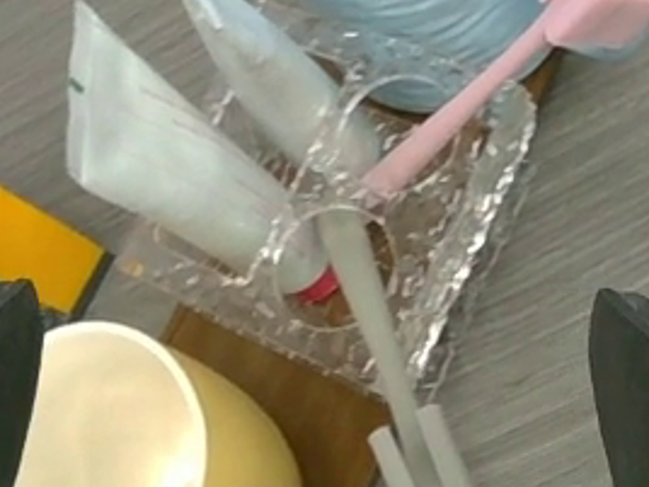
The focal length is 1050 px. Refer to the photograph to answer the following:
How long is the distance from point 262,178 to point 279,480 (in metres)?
0.095

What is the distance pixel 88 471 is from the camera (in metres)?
0.348

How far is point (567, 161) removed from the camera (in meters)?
0.405

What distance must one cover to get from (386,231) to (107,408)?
4.28 inches

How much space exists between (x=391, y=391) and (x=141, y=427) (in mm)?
137

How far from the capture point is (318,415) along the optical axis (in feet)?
1.247

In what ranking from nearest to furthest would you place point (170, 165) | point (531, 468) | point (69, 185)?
point (170, 165)
point (531, 468)
point (69, 185)

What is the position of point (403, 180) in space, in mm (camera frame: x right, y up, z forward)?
(24, 19, 317)

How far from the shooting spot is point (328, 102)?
1.065 feet

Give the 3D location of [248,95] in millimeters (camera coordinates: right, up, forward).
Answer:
(-22, 43, 304)

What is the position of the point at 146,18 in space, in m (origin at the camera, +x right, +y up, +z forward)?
(-0.086, 0.109, 0.498)

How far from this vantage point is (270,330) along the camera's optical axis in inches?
12.14

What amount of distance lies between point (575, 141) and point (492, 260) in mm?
59

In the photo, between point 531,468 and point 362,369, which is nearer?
point 362,369

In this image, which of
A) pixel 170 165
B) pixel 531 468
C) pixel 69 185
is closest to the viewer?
pixel 170 165

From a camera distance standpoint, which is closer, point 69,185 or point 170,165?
point 170,165

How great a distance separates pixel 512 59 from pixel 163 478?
7.77 inches

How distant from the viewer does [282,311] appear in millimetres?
310

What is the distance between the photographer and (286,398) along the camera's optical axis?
15.23 inches

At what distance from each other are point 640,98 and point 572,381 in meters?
0.113

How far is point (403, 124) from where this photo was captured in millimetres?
375

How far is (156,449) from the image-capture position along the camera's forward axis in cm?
36.7
